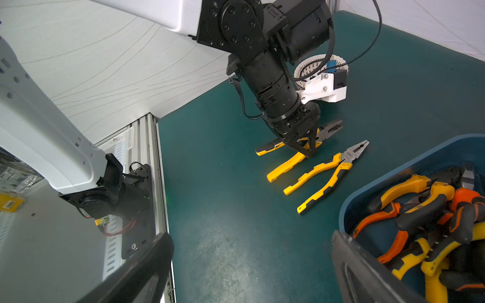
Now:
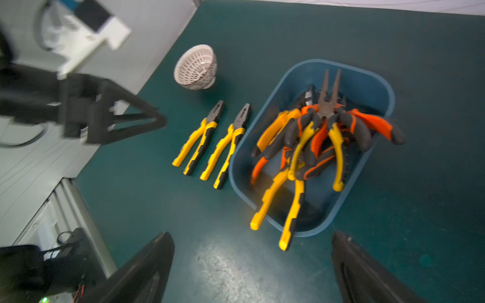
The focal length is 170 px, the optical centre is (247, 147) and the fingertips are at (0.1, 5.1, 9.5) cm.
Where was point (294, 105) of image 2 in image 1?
[439, 176]
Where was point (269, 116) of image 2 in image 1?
[402, 174]
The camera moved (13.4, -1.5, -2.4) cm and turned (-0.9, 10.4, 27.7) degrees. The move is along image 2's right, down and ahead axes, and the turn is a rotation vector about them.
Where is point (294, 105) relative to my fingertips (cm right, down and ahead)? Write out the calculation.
Same point in image 1: (439, 176)
Lens distortion: small
Without the rotation = (439, 176) rotated by (0.9, -10.4, -27.7) degrees = (374, 98)
Disparity in x = 374 - 294 = 80 px
Pixels from centre = 374 - 247 = 127 px
Depth = (focal length * move right - pixels from centre * move ahead) / disparity = (170 * 13.4 - 127 * (-2.4)) / 80 = (2278 - (-304.8)) / 80 = 2582.8 / 80 = 32.3 cm
Right of the camera ≈ 8.9 cm
Down from the camera ≈ -7.4 cm
From the fingertips = (right, down, depth) - fingertips = (8.9, -7.4, 32.3) - (0.1, 5.1, 9.5) = (8.8, -12.5, 22.8) cm
Between the fingers? no
